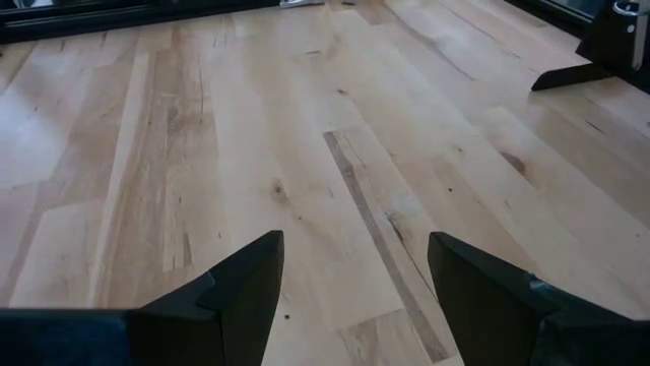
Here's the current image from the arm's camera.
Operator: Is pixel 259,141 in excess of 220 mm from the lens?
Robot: yes
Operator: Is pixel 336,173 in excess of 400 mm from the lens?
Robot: no
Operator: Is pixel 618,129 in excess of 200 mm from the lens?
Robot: yes
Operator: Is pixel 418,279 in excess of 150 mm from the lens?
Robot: yes
